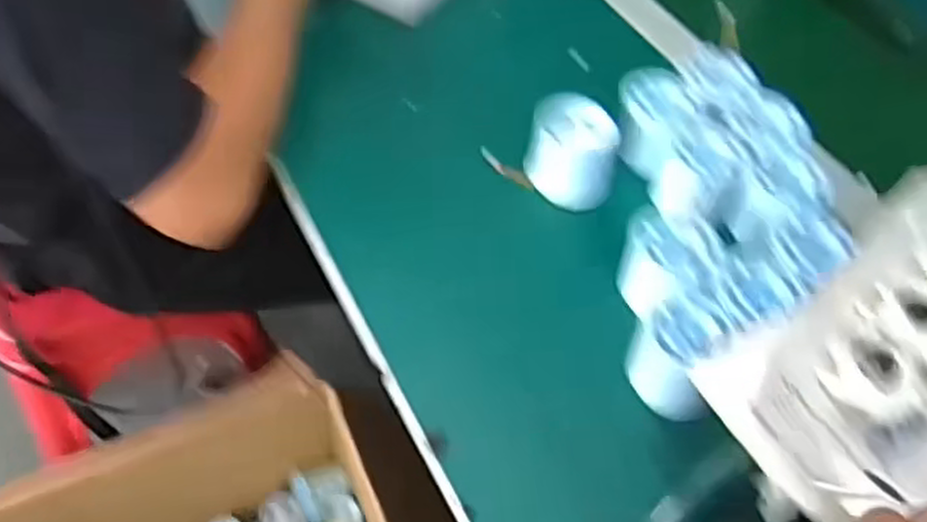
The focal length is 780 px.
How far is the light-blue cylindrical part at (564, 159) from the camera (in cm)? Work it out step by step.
Opposite edges: (571, 92), (571, 211)
True size ≈ 8.8 cm
Apparent size = 211 − 92 = 119 px
Distance from the camera = focal length × true size ÷ apparent size = 780 × 8.8 ÷ 119 = 57.7 cm
